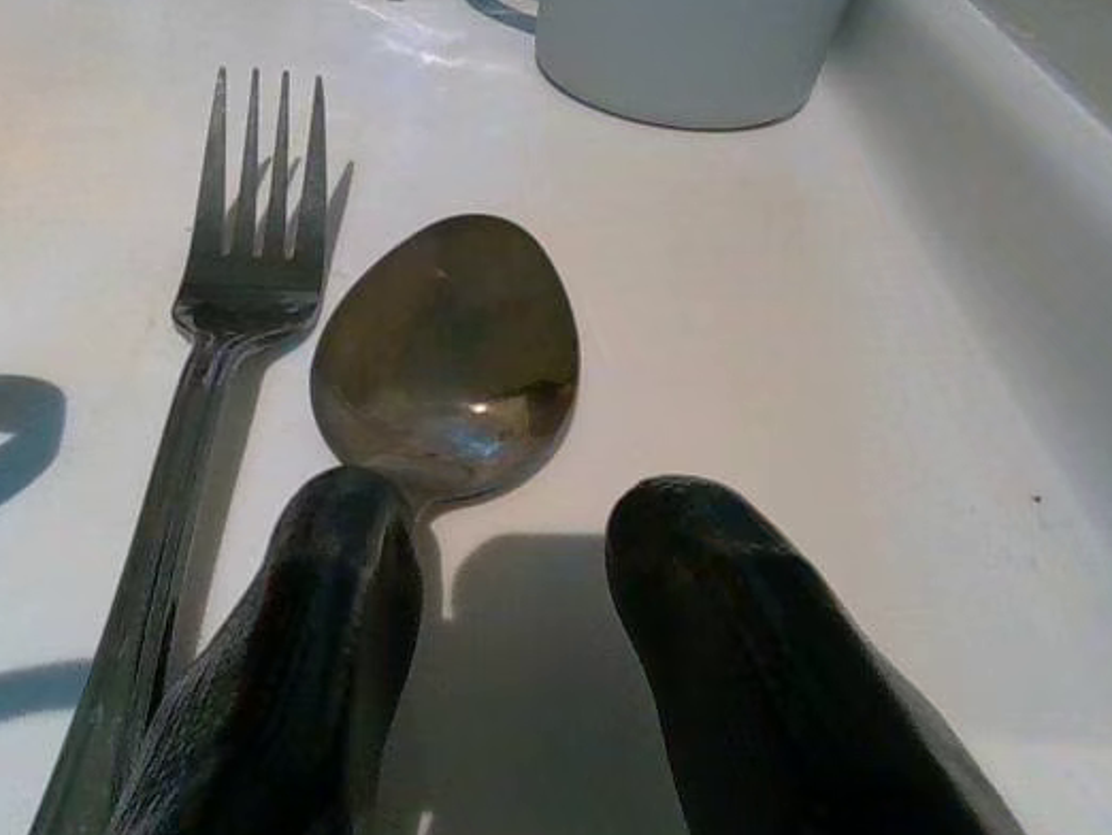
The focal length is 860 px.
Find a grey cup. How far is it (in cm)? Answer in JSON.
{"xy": [691, 33], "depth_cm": 19.6}
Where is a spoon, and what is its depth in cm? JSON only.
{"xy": [448, 367], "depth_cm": 13.7}
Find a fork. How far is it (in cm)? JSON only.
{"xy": [229, 322], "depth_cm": 14.2}
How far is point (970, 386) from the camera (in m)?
0.149
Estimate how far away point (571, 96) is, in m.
0.222
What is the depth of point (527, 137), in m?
0.205
